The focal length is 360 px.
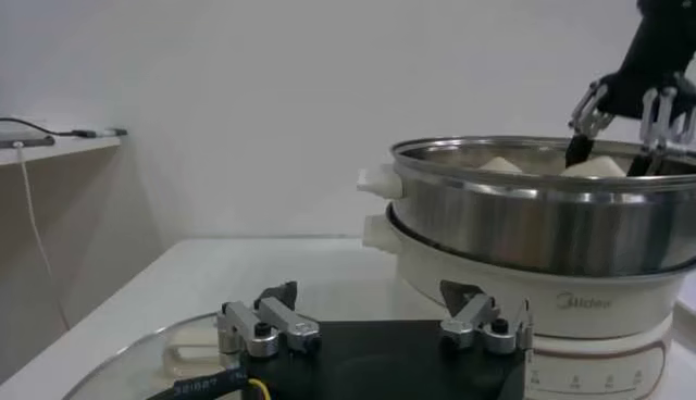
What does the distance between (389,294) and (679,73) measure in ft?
1.306

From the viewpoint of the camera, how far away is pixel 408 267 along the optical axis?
362 mm

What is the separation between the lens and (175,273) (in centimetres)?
58.5

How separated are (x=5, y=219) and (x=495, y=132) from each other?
0.992 m

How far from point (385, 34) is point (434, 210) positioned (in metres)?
0.444

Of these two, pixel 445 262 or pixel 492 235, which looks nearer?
pixel 492 235

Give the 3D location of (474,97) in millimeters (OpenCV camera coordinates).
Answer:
(227, -196, 657)

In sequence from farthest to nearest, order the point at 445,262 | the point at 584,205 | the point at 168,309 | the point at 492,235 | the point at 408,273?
the point at 168,309 > the point at 408,273 > the point at 445,262 > the point at 492,235 > the point at 584,205

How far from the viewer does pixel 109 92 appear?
662mm

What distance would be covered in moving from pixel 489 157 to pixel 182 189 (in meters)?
0.574

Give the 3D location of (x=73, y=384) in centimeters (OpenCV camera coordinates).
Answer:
(-28.1, 18.2, 35.7)

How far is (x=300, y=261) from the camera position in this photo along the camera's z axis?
2.059ft

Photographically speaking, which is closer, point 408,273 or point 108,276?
point 408,273

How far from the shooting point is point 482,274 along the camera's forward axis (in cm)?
28.6

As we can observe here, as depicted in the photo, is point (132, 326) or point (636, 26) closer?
point (132, 326)

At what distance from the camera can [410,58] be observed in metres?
0.640

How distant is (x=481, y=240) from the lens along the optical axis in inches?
11.00

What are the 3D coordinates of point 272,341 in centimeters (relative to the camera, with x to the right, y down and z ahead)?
(-3.3, 5.8, 15.1)

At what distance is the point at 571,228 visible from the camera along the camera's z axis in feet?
0.820

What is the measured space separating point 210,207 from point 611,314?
0.665 m

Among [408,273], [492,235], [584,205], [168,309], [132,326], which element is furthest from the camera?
[168,309]

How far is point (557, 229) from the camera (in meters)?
0.253

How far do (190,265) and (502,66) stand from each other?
0.654m
